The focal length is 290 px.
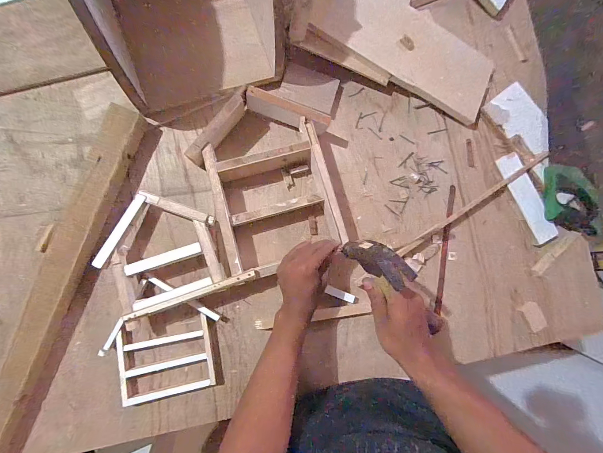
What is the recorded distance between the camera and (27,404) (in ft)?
1.564

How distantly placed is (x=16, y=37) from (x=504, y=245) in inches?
43.61

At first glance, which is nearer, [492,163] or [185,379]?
[185,379]

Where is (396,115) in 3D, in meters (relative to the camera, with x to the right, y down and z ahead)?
(0.213, -0.248, 0.643)

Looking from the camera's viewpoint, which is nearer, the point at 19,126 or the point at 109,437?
the point at 109,437

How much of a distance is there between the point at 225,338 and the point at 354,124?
0.511 metres

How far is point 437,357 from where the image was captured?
0.405m

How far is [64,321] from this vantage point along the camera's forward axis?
496mm

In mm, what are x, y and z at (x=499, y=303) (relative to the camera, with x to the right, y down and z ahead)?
(428, 166, 622)

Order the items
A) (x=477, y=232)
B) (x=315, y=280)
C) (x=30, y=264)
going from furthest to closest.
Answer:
1. (x=477, y=232)
2. (x=30, y=264)
3. (x=315, y=280)

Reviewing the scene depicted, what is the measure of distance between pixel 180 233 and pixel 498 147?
2.351ft

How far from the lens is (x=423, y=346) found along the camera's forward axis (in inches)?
16.13

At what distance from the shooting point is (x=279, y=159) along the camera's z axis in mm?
589

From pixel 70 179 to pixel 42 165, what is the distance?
0.082 meters

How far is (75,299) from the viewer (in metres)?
0.504

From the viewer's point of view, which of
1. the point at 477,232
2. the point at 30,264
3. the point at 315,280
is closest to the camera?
the point at 315,280

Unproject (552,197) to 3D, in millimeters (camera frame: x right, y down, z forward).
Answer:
(557, -64, 640)

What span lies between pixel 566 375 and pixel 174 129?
1502 mm

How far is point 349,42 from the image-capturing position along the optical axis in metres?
0.591

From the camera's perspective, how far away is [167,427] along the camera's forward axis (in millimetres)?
515

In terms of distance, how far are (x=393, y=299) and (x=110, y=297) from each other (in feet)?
1.571

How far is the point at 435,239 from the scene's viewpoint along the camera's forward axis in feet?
2.027

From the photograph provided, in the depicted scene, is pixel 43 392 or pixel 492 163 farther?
pixel 492 163
